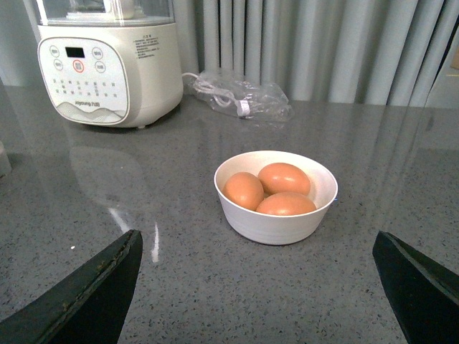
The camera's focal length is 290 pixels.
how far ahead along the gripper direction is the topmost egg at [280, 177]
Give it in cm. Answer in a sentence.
Along where the gripper points, the separation between its tips and the topmost egg at [280, 177] is 17.8 centimeters.
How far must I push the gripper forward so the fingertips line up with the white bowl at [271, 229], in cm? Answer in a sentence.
The fingertips would draw level with the white bowl at [271, 229] after a forward move of 10.9 centimeters.
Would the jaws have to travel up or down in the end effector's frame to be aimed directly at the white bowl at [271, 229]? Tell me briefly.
You'd move down.
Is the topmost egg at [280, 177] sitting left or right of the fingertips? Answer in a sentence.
The side of the gripper that the topmost egg at [280, 177] is on is the right.
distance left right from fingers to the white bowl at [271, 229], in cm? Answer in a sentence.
Taken left-right from the claw, the white bowl at [271, 229] is located 2.6 centimeters right.
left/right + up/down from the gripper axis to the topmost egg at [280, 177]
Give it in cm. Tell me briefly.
Go 4.3 centimeters right and 7.9 centimeters down.
